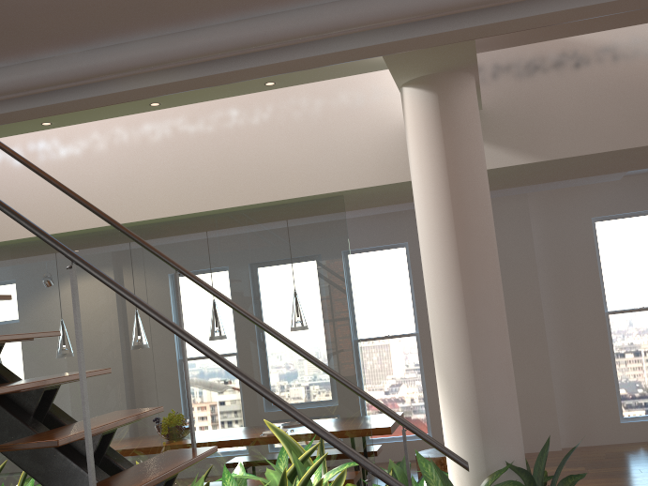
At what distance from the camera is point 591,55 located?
4174 mm

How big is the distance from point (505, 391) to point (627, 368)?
5.74m

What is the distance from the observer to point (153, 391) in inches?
185

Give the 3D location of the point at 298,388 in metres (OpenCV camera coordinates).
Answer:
(-0.14, 0.80, 4.53)

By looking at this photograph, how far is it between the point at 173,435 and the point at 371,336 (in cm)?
475

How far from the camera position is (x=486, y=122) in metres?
4.26

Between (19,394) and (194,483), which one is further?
(194,483)

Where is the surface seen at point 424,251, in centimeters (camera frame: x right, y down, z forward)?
(43, 4, 354)

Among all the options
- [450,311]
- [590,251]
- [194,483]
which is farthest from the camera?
[590,251]

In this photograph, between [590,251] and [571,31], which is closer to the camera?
[571,31]

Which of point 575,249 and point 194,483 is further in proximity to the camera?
point 575,249

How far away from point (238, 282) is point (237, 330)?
0.87ft

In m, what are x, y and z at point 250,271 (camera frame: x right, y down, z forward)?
(-0.41, 0.16, 4.63)

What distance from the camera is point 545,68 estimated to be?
4.22 metres

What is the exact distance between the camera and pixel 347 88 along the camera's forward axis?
14.5 ft

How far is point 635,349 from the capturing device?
858 cm

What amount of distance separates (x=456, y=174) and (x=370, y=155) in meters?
0.98

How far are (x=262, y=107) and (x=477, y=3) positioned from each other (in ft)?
8.90

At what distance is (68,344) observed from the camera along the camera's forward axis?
15.8 ft

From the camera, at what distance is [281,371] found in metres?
4.55

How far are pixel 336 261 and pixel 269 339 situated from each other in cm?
57

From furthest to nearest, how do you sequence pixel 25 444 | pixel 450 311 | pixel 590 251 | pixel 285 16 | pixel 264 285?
1. pixel 590 251
2. pixel 264 285
3. pixel 450 311
4. pixel 25 444
5. pixel 285 16

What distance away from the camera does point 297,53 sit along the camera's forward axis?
6.97 ft
